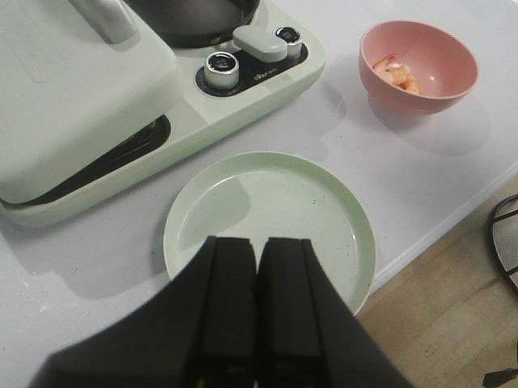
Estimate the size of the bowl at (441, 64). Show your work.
True size ≈ 13.4 cm
Edge pixels: (359, 67), (477, 67)
Apparent size = 477 − 359 = 118 px
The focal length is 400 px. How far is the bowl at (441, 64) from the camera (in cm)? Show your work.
Depth = focal length × true size ÷ apparent size = 400 × 13.4 ÷ 118 = 45.4 cm
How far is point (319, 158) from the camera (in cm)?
42.9
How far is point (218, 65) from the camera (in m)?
0.378
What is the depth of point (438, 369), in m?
1.058
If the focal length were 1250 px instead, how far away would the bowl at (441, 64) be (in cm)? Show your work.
Depth = focal length × true size ÷ apparent size = 1250 × 13.4 ÷ 118 = 141.9 cm
